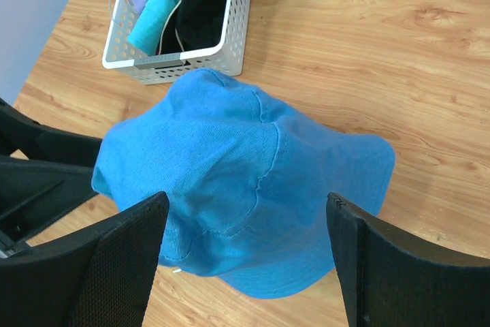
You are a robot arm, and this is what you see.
The left/right gap between the gripper fingers and the blue hat at [246, 163] measures 0.1 cm to the left.
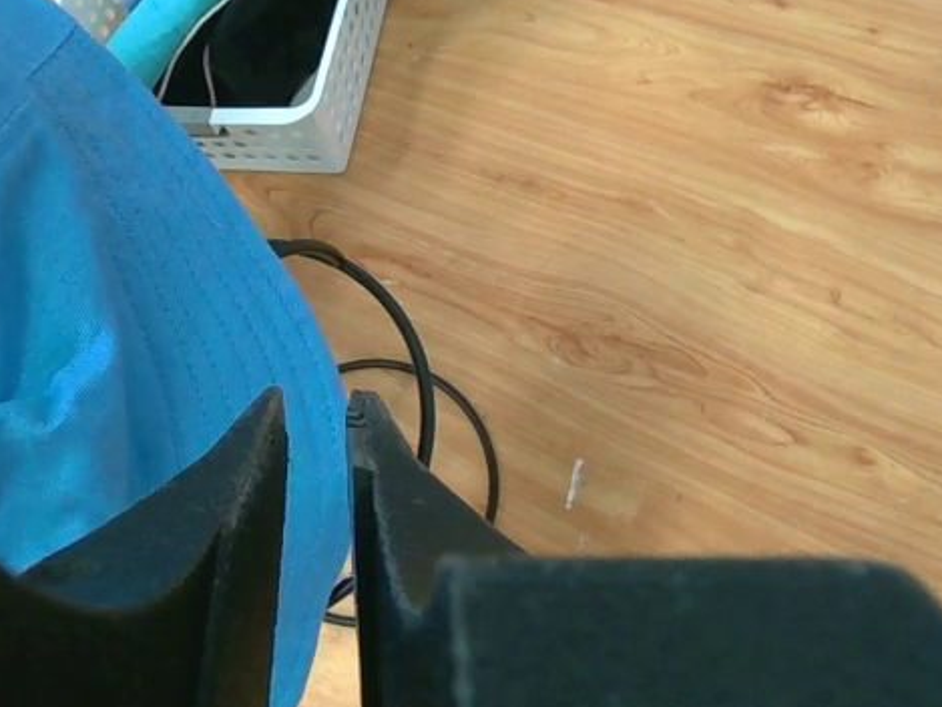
The left/right gap between the gripper fingers and the white basket at [284, 141] measures 3.8 cm to the left.
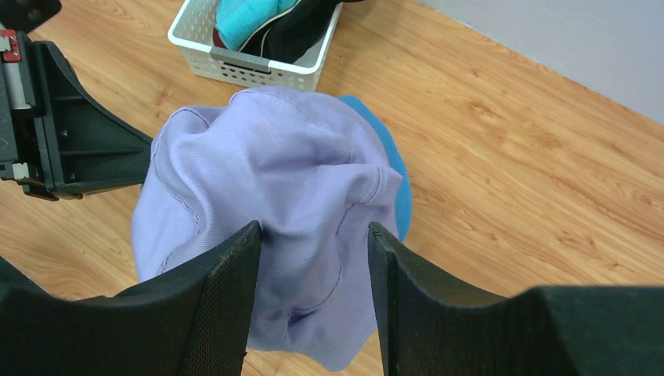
The left/right gap between the gripper fingers and the white basket at [250, 70] measures 10.6 cm to the left.
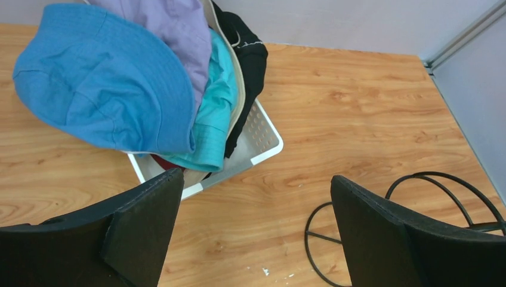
The left/right gap between the gripper fingers and the blue hat at [102, 82] measures 20.3 cm to the left.
